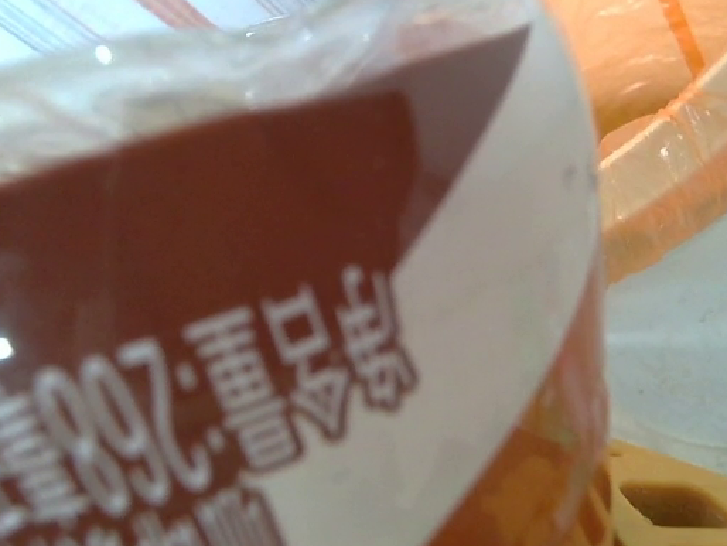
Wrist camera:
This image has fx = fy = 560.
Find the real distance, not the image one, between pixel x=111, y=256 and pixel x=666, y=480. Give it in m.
approx. 0.069 m

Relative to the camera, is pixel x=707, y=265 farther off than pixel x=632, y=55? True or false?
false

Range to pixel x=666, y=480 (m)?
approx. 0.069 m

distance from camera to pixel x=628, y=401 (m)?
approx. 0.331 m

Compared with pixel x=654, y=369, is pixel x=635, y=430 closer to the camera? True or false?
false

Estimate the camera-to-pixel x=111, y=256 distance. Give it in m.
approx. 0.050 m

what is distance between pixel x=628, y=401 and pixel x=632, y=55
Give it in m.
approx. 0.239 m

